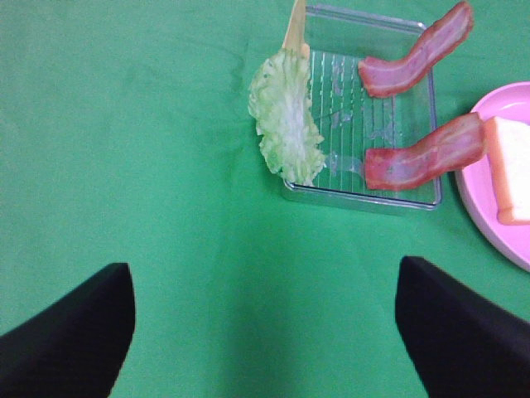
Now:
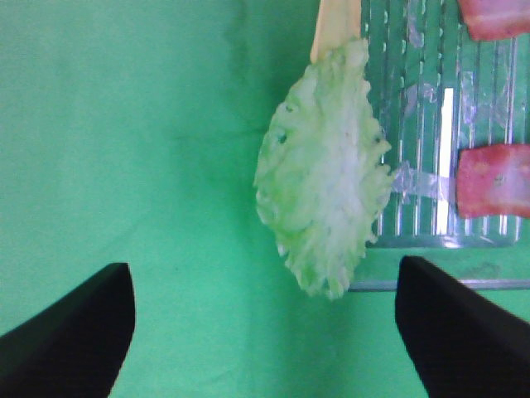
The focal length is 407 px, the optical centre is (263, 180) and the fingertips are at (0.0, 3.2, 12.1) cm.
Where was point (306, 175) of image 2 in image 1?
[275, 104]
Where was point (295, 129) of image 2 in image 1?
[272, 76]
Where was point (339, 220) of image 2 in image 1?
[291, 143]
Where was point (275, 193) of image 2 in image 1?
[258, 100]
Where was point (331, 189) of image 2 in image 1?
[288, 122]
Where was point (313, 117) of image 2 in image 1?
[281, 77]
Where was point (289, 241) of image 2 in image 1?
[263, 131]
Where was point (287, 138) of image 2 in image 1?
[267, 77]
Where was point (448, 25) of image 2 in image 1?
[356, 88]
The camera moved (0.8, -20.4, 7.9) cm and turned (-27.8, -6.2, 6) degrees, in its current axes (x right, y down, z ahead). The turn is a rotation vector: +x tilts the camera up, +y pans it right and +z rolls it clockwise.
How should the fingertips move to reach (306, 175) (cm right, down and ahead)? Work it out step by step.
In image 1: (275, 104)
Lens distortion: small
With the camera's turn undone = (275, 104) rotated by (27.8, 6.2, -6) degrees = (306, -148)
Disparity in y = -148 − 175 = -323 px
Pixels from centre = -148 − 180 = -328 px
Depth = (focal length × move down − pixels from centre × move ahead) / disparity = (407 × (-20.4) − (-328) × 7.9) / (-323) = (-8302.8 − (-2591.2)) / (-323) = -5711.6 / (-323) = 17.7 cm
Right of the camera = (x − centre x) × depth / focal length = (306 − 263) × 17.7 / 407 = 1.9 cm
Down from the camera = (y − centre y) × depth / focal length = (175 − 180) × 17.7 / 407 = -0.2 cm
From the fingertips = (right, down, depth) − fingertips = (1.9, -0.2, 17.7) − (0.0, 3.2, 12.1) = (1.9, -3.4, 5.6) cm
Between the fingers? no
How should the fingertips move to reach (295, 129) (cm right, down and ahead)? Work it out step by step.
In image 1: (272, 76)
Lens distortion: small
With the camera's turn undone = (272, 76) rotated by (27.8, 6.2, -6) degrees = (300, -194)
Disparity in y = -194 − 129 = -323 px
Pixels from centre = -194 − 180 = -374 px
Depth = (focal length × move down − pixels from centre × move ahead) / disparity = (407 × (-20.4) − (-374) × 7.9) / (-323) = (-8302.8 − (-2954.6)) / (-323) = -5348.2 / (-323) = 16.6 cm
Right of the camera = (x − centre x) × depth / focal length = (295 − 263) × 16.6 / 407 = 1.3 cm
Down from the camera = (y − centre y) × depth / focal length = (129 − 180) × 16.6 / 407 = -2.1 cm
From the fingertips = (right, down, depth) − fingertips = (1.3, -2.1, 16.6) − (0.0, 3.2, 12.1) = (1.3, -5.3, 4.5) cm
Between the fingers? no
